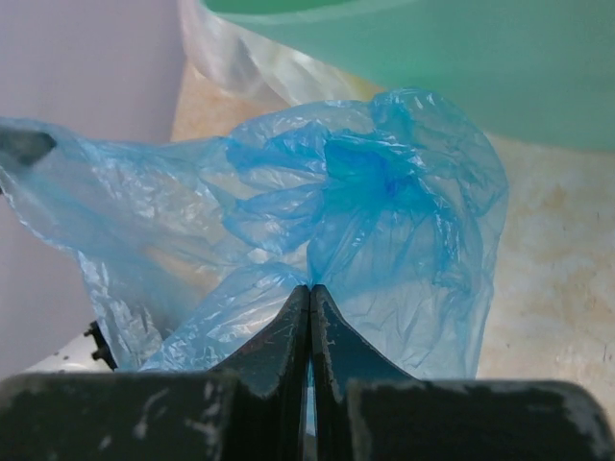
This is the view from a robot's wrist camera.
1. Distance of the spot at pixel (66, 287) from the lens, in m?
I'd estimate 0.794 m.
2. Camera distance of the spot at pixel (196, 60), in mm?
The spot at pixel (196, 60) sits about 502 mm away.
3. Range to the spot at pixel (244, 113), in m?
The spot at pixel (244, 113) sits about 0.619 m away.
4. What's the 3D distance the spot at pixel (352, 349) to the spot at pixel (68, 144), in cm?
Just about 33.8 cm.
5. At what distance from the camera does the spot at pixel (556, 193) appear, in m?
0.307 m.
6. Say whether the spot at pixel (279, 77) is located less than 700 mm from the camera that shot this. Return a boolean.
True
